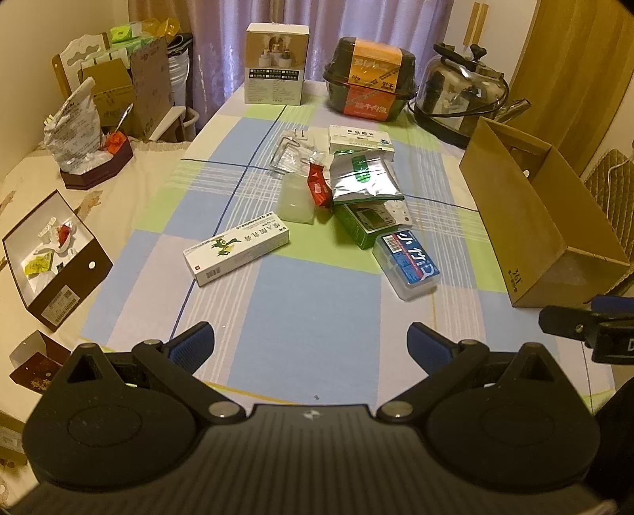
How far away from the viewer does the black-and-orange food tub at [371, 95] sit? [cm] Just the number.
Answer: 56.0
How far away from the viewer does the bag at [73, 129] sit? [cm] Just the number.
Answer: 74.4
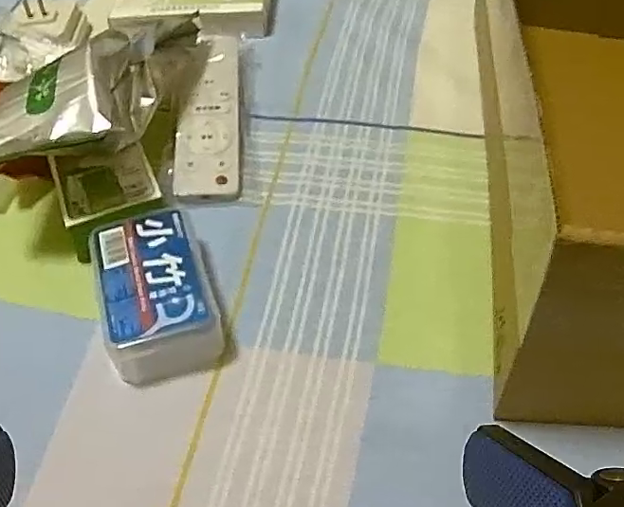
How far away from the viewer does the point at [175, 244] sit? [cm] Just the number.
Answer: 35.4
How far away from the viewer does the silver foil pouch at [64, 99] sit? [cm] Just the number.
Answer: 34.6
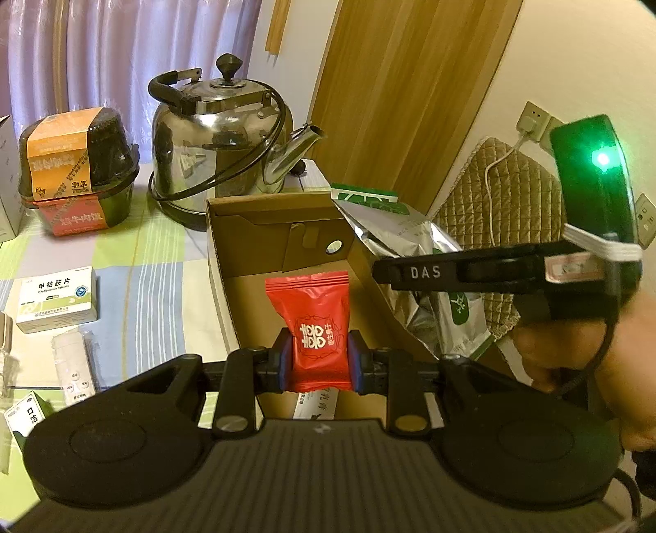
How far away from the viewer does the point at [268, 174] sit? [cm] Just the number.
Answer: 41.7
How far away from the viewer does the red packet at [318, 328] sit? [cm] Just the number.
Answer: 15.1
